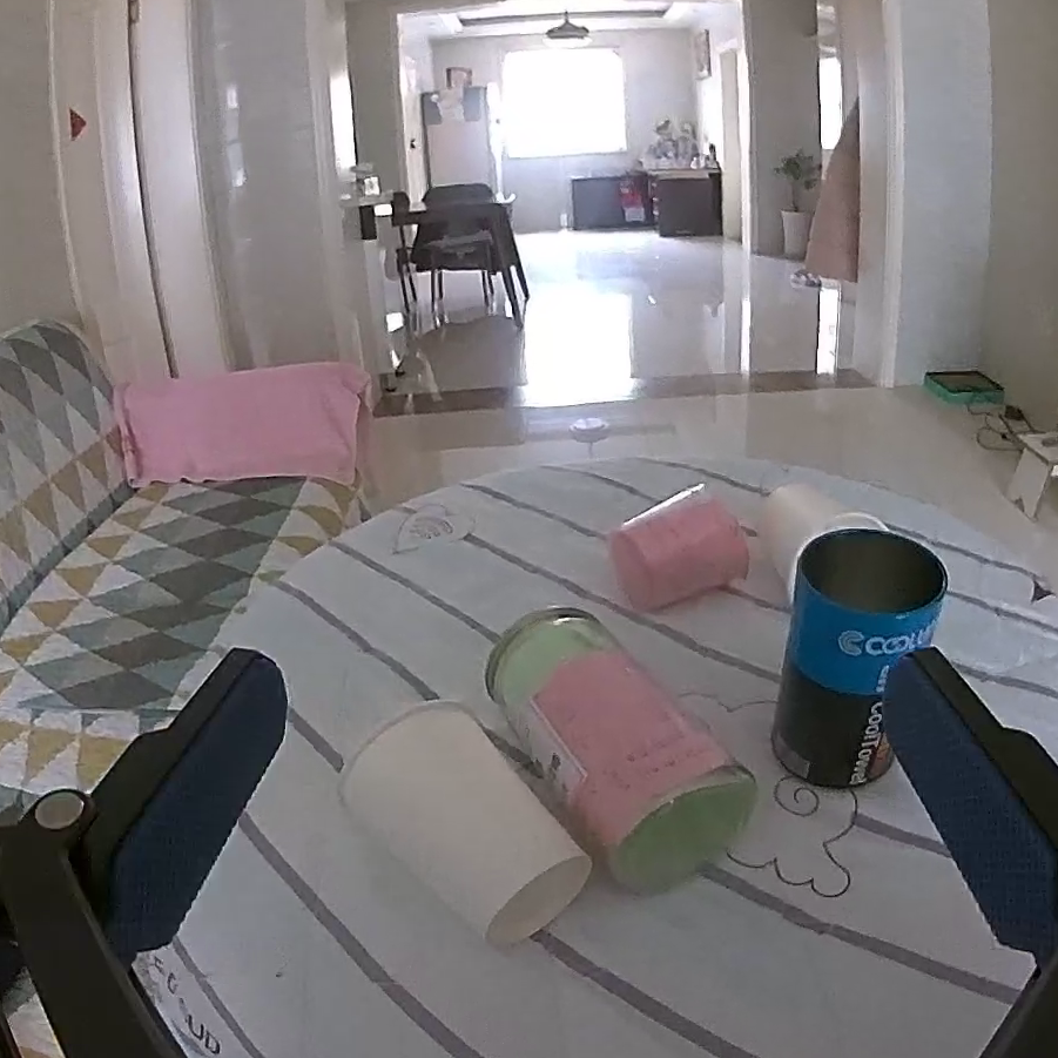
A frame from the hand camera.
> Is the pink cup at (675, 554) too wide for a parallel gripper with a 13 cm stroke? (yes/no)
No.
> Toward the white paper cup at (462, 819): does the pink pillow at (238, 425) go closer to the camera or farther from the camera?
Closer.
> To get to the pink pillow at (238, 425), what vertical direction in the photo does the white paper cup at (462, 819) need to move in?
Up.
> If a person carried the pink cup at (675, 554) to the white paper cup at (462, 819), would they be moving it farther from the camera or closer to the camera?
Closer.
